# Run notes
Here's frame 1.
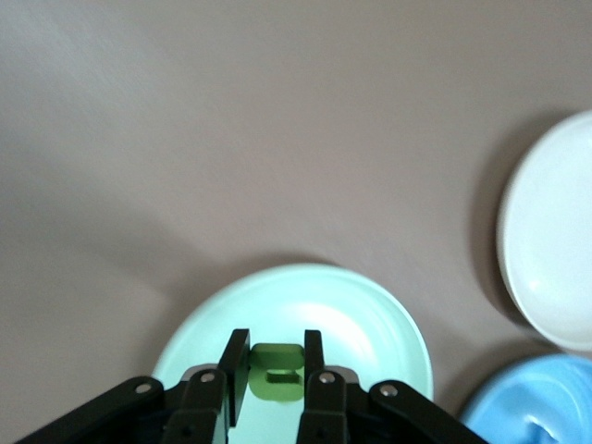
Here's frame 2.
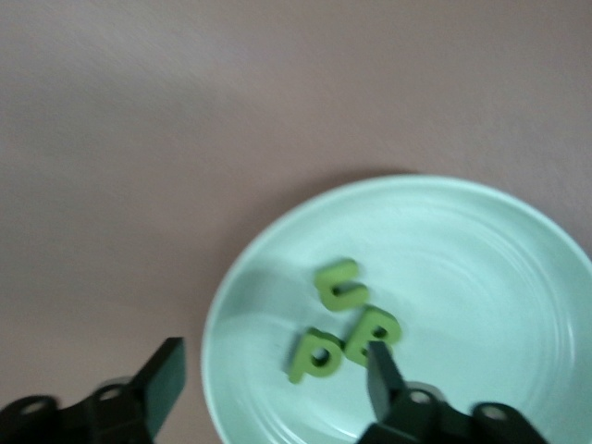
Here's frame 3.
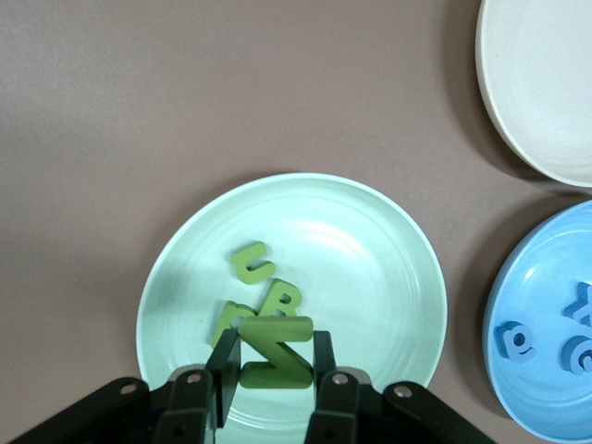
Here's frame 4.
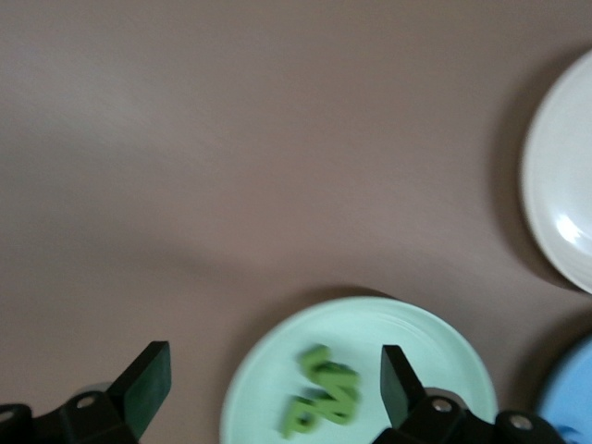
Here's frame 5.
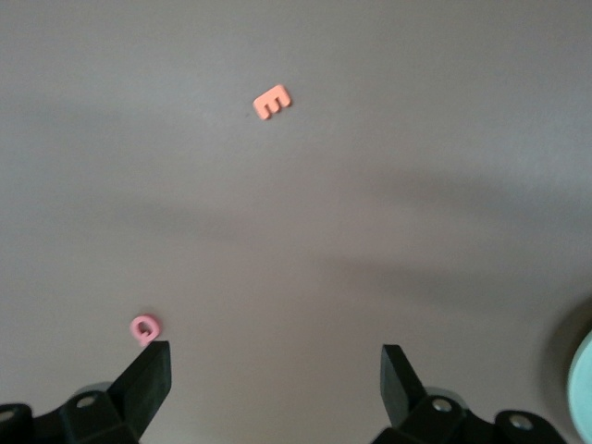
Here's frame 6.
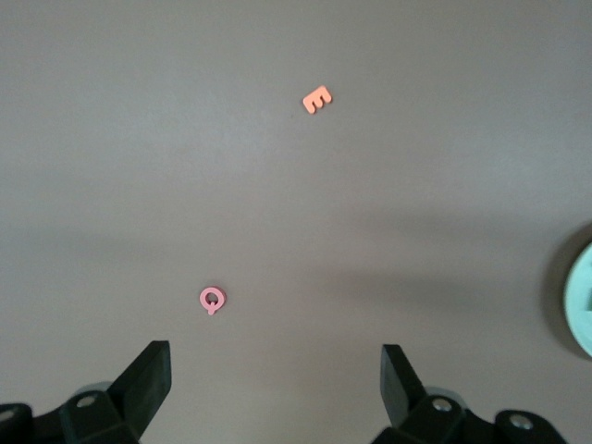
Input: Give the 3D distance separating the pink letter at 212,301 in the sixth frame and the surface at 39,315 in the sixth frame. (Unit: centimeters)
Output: 25.9 centimetres or so.
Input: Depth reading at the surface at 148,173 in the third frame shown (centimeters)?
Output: Roughly 21.9 centimetres from the viewpoint.
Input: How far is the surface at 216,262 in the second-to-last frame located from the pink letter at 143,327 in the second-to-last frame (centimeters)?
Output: I get 12.7 centimetres.
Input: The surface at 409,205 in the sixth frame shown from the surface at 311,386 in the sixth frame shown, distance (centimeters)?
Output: Close to 28.2 centimetres.
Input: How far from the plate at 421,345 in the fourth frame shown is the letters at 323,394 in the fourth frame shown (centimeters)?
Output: Looks like 8.4 centimetres.
